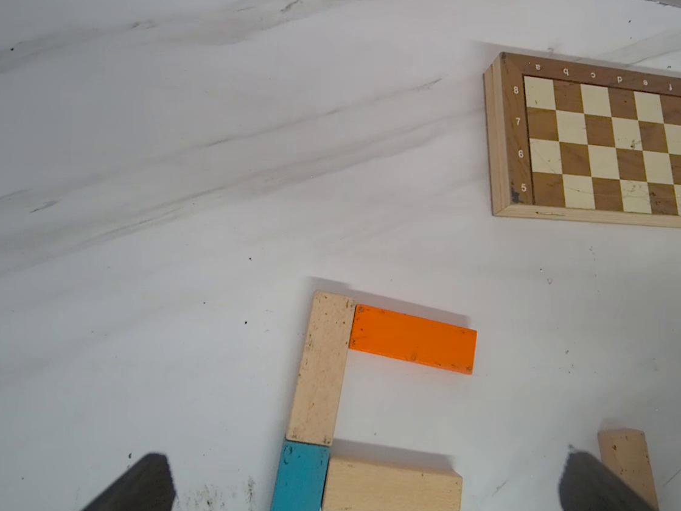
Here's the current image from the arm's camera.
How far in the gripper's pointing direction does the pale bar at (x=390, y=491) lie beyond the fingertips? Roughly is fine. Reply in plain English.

To be level with the pale bar at (x=390, y=491), the gripper must still advance 4in.

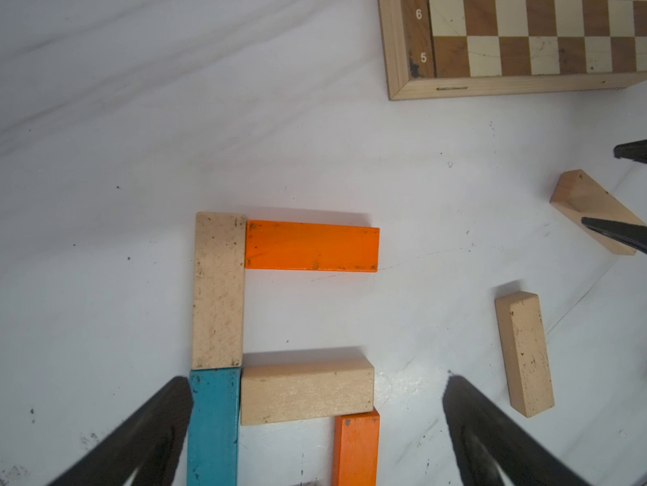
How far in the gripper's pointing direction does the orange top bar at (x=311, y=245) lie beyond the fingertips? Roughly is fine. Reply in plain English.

To be level with the orange top bar at (x=311, y=245), the gripper must still advance 4in.

